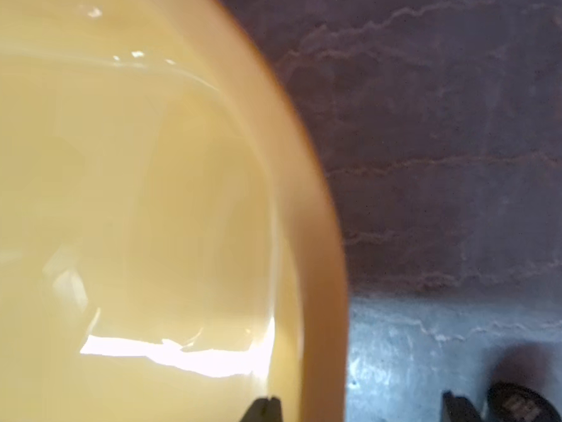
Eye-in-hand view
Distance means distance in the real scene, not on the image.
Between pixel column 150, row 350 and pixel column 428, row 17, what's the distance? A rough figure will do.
11 cm
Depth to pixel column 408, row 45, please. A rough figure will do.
10 cm
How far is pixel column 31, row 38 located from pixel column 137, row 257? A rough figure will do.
6 cm
